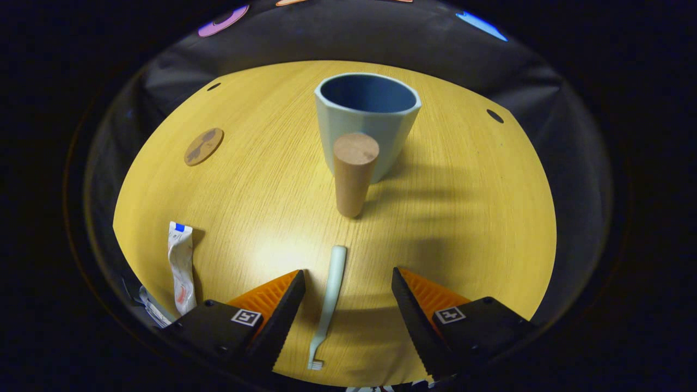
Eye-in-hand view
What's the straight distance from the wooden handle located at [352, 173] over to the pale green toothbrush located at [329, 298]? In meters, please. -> Approximately 0.122 meters.
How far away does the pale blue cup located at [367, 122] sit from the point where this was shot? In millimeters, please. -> The camera is 96 millimeters from the pale blue cup located at [367, 122].
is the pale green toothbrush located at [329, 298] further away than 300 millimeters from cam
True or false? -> false
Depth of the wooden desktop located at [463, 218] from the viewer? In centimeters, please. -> Somewhere near 17.0 centimeters.
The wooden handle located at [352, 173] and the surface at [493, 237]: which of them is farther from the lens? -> The surface at [493, 237], by depth.
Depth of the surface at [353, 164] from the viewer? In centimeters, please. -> It's 7.4 centimeters away.
